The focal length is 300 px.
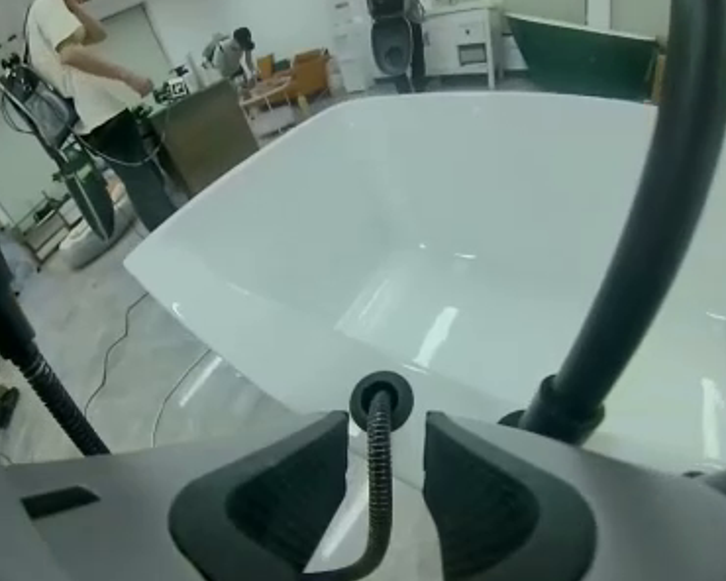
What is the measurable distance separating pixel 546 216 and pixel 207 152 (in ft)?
5.001

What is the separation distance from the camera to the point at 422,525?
1.945ft

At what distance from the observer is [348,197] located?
830 mm

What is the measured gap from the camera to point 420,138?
28.23 inches

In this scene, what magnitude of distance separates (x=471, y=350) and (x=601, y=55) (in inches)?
101.63

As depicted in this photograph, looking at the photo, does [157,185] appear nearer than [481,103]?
No

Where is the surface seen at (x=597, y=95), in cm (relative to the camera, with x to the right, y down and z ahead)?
(192.8, -161.5, 171.8)

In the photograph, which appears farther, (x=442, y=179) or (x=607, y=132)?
(x=442, y=179)

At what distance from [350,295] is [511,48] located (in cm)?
315.8

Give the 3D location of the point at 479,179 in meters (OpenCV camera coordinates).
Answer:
(0.296, -0.283, 0.687)

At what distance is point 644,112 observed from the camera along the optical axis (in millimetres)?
378

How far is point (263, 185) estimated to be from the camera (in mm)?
670

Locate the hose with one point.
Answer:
(377, 481)

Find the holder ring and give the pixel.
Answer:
(377, 403)

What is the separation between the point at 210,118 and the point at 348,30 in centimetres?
279.1

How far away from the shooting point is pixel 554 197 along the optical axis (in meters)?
0.591

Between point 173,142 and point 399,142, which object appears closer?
point 399,142

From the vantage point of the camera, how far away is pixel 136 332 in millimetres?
1335

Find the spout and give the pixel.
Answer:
(652, 169)

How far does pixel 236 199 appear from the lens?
2.074 feet
